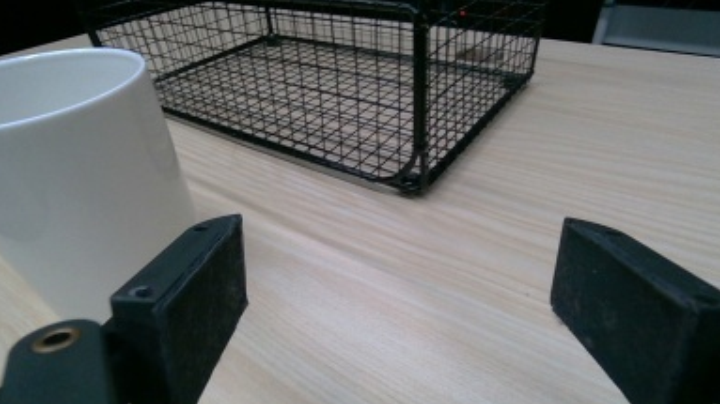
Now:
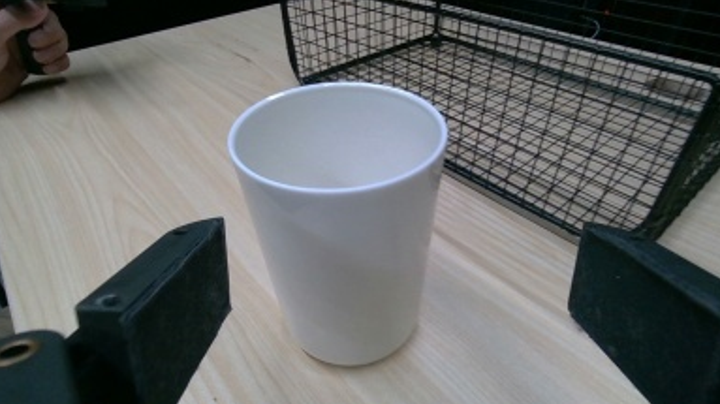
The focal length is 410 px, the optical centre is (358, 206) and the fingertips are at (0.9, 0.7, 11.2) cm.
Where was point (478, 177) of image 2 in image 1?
[289, 148]
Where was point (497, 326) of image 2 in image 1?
[296, 275]
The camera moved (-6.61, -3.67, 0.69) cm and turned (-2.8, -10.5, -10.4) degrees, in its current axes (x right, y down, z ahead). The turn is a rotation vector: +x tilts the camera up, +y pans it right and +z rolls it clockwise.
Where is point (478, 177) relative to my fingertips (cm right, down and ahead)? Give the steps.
Same point in image 1: (289, 148)
Lens distortion: small
Without the rotation = (289, 148) rotated by (2.8, 10.5, 10.4) degrees = (377, 124)
Disparity in x = 377 - 478 = -101 px
Pixels from centre = 377 - 358 = 19 px
Depth = (focal length × move right - pixels from centre × move ahead) / disparity = (410 × (-6.61) - 19 × 0.69) / (-101) = (-2710.1 - 13.11) / (-101) = -2723.21 / (-101) = 27.0 cm
Right of the camera = (x - centre x) × depth / focal length = (478 - 358) × 27.0 / 410 = 7.9 cm
Down from the camera = (y - centre y) × depth / focal length = (177 - 206) × 27.0 / 410 = -1.9 cm
Offset = (right, down, depth) - fingertips = (7.9, -1.9, 27.0) - (0.9, 0.7, 11.2) = (7.0, -2.6, 15.8) cm
Between the fingers? no
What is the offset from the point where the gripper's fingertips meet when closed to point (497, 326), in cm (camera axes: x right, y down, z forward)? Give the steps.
Same point in image 1: (296, 275)
Lens distortion: small
Without the rotation = (296, 275) rotated by (2.8, 10.5, 10.4) degrees = (362, 249)
Disparity in x = 362 - 497 = -135 px
Pixels from centre = 362 - 358 = 4 px
Depth = (focal length × move right - pixels from centre × move ahead) / disparity = (410 × (-6.61) - 4 × 0.69) / (-135) = (-2710.1 - 2.76) / (-135) = -2712.86 / (-135) = 20.1 cm
Right of the camera = (x - centre x) × depth / focal length = (497 - 358) × 20.1 / 410 = 6.8 cm
Down from the camera = (y - centre y) × depth / focal length = (326 - 206) × 20.1 / 410 = 5.9 cm
Offset = (right, down, depth) - fingertips = (6.8, 5.9, 20.1) - (0.9, 0.7, 11.2) = (5.9, 5.2, 8.9) cm
Between the fingers? no
